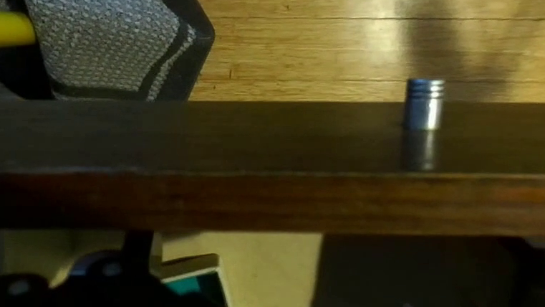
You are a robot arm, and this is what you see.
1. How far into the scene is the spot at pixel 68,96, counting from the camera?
~110.9 cm.
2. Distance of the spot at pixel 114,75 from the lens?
~112.4 cm.
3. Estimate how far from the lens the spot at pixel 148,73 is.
~116.7 cm.
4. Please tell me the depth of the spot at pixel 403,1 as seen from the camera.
~121.7 cm.
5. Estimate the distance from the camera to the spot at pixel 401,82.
~125.7 cm.
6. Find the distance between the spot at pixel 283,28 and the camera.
~121.3 cm.
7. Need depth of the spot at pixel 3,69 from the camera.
~112.5 cm.
